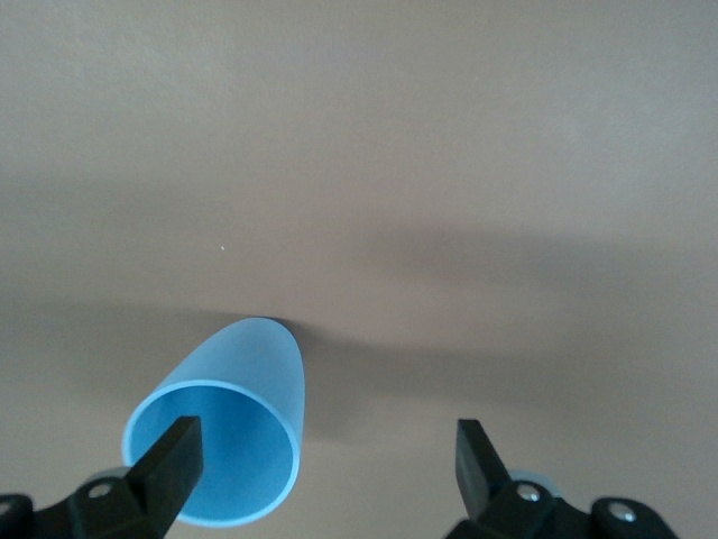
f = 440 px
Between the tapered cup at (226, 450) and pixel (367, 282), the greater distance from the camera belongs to pixel (367, 282).
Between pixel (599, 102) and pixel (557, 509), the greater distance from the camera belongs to pixel (599, 102).
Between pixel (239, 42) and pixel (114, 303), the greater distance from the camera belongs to pixel (114, 303).
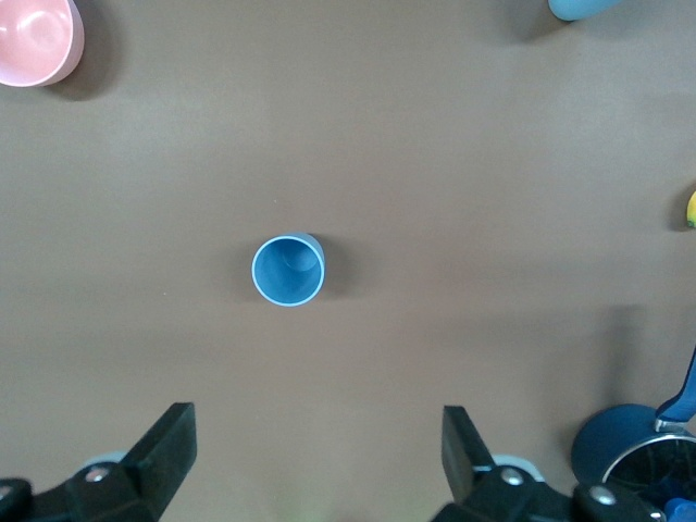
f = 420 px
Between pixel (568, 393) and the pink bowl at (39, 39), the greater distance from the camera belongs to pixel (568, 393).
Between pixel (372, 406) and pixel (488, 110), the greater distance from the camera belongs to pixel (372, 406).
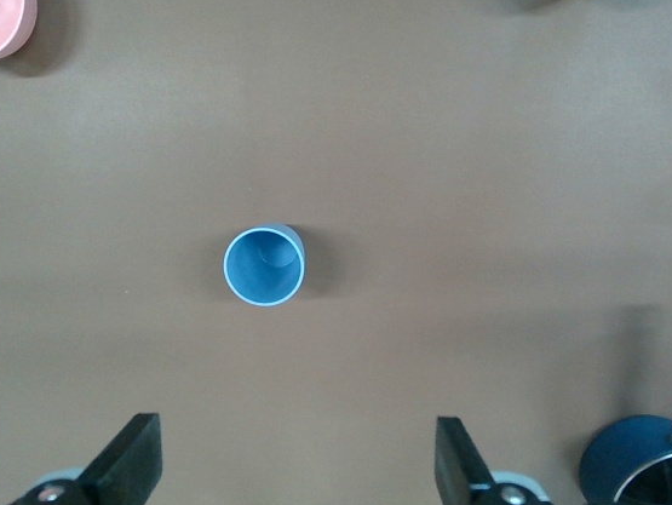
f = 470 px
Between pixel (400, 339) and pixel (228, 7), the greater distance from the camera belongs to pixel (400, 339).
